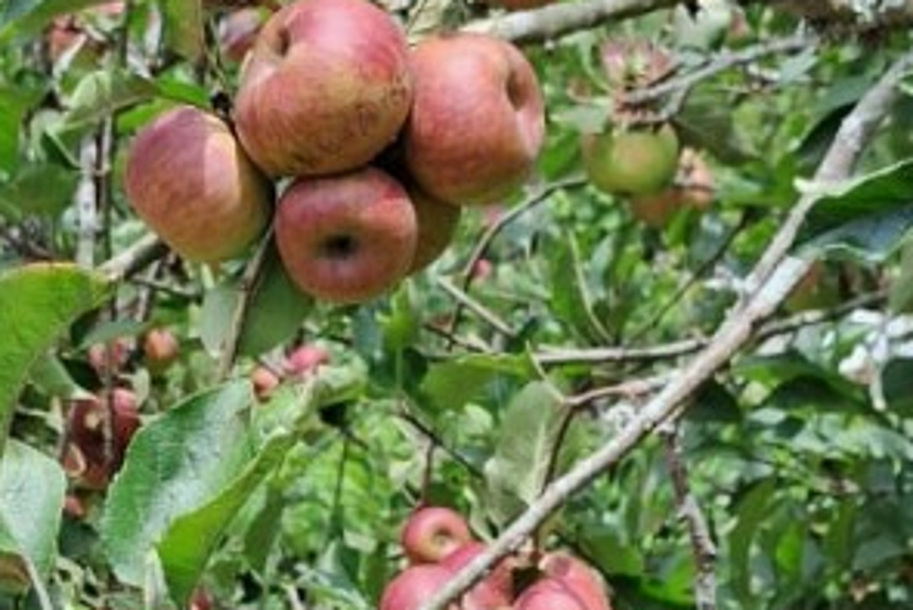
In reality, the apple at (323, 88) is 2.5 inches wide.
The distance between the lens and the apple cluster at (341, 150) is 36.9 inches.
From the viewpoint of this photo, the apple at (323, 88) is 36.2 inches away.
